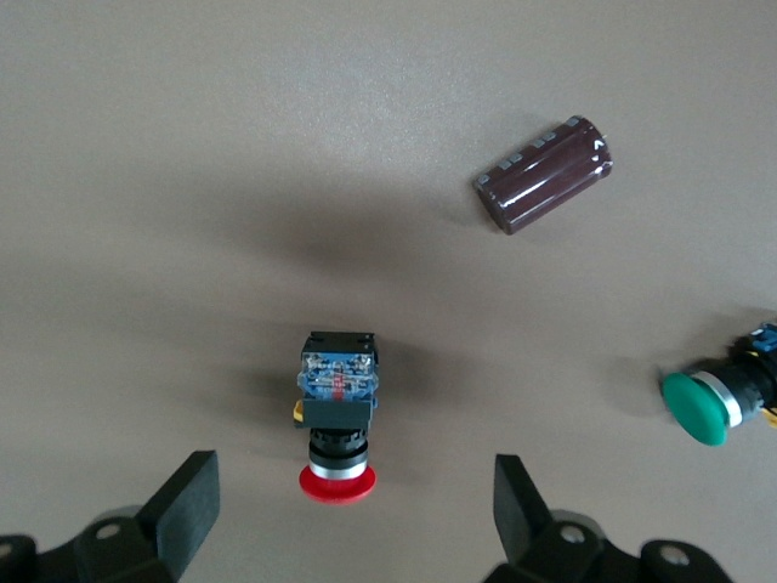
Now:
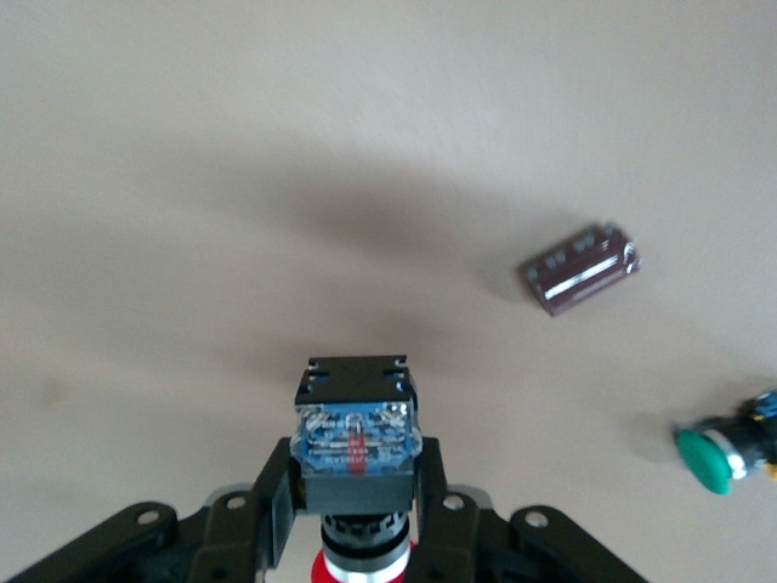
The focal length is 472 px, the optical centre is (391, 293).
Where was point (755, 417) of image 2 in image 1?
[752, 353]
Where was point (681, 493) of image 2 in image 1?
[669, 452]
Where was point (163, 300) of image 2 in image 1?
[38, 234]
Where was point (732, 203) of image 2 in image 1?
[717, 96]
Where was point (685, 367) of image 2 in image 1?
[669, 299]
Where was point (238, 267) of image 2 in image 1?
[130, 190]
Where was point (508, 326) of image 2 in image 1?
[460, 254]
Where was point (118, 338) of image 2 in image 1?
out of view
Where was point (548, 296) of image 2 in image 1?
[504, 207]
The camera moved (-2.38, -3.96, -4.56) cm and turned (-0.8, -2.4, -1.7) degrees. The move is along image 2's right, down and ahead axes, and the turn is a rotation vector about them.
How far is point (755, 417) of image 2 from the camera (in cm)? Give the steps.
In image 1: (752, 353)
Lens distortion: small
With the camera's turn undone = (752, 353) rotated by (0.8, 2.4, 1.7) degrees = (782, 360)
Disparity in y = 360 - 417 = -57 px
Pixels from centre = 360 - 293 = 67 px
Depth = (focal length × move down - pixels from centre × move ahead) / disparity = (472 × (-3.96) - 67 × (-4.56)) / (-57) = (-1869.12 - (-305.52)) / (-57) = -1563.6 / (-57) = 27.4 cm
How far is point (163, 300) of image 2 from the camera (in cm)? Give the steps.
In image 1: (38, 234)
Lens distortion: small
With the camera's turn undone = (38, 234) rotated by (0.8, 2.4, 1.7) degrees = (69, 219)
Disparity in x = 69 - 163 = -94 px
Pixels from centre = 69 - 391 = -322 px
Depth = (focal length × move right - pixels from centre × move ahead) / disparity = (472 × (-2.38) - (-322) × (-4.56)) / (-94) = (-1123.36 - 1468.32) / (-94) = -2591.68 / (-94) = 27.6 cm
